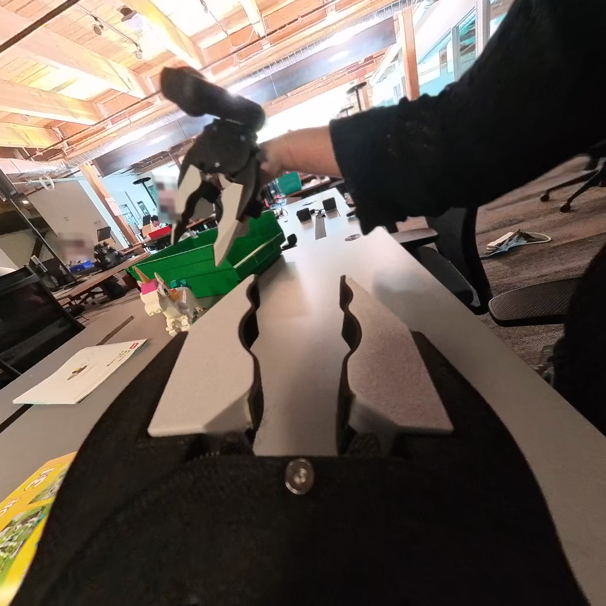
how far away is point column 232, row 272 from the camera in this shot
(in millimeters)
Approx. 452 mm.
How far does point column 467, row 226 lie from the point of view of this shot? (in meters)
Approx. 0.686 m.
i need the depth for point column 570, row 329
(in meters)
Approx. 0.185 m.
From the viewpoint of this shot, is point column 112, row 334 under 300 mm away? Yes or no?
No.
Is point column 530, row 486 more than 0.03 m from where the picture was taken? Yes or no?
Yes.
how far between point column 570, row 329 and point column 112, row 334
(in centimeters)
Approx. 68.9 cm.
